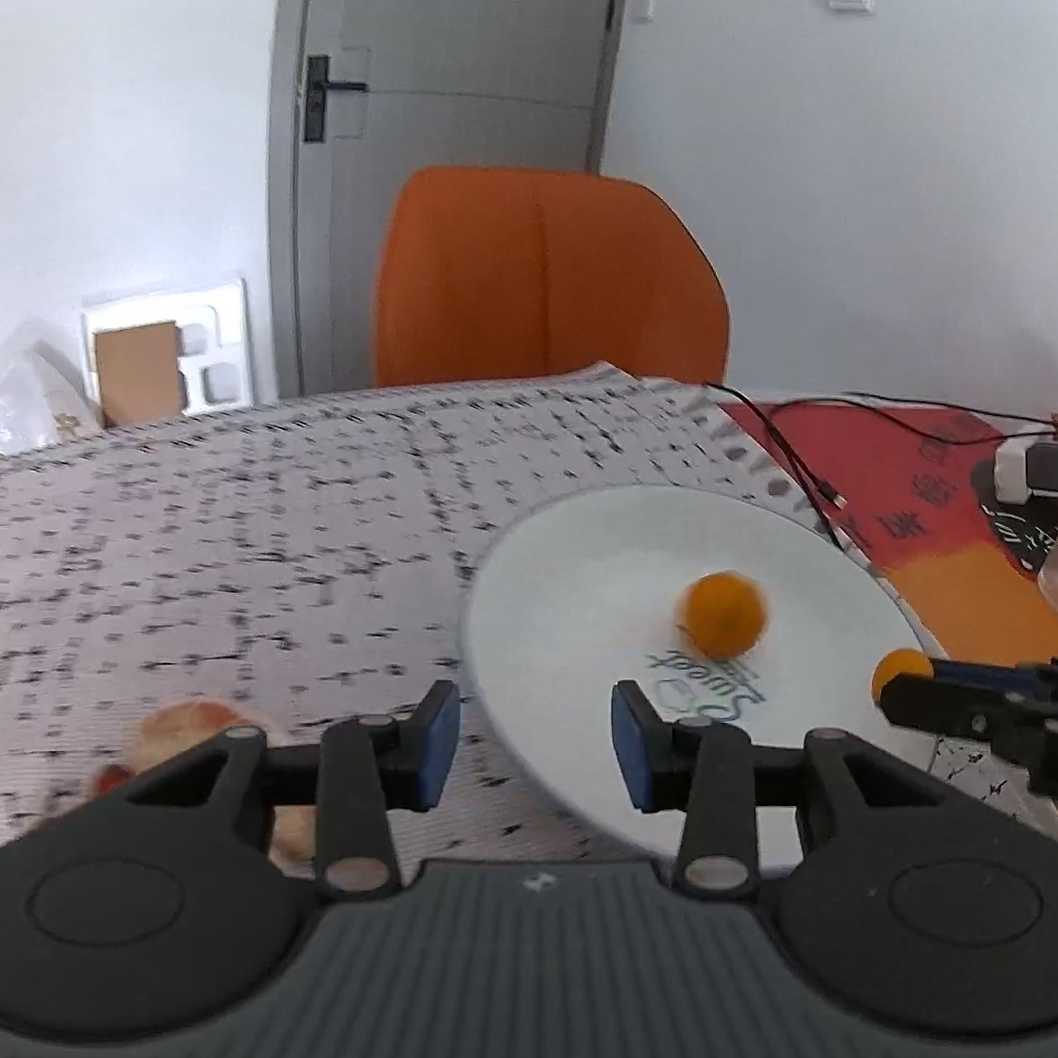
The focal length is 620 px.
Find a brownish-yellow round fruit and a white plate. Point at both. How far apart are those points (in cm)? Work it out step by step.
Brownish-yellow round fruit: pixel (724, 615), depth ≈ 25.5 cm
White plate: pixel (574, 599), depth ≈ 27.8 cm
Difference in the image plane ≈ 6.4 cm
Depth difference = 27.8 − 25.5 = 2.3 cm
Straight-line distance = √(difference in the image plane² + depth difference²) = √(6.4² + 2.3²) = 6.8 cm
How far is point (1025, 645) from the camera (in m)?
0.316
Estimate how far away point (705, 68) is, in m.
0.989
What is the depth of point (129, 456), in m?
0.352
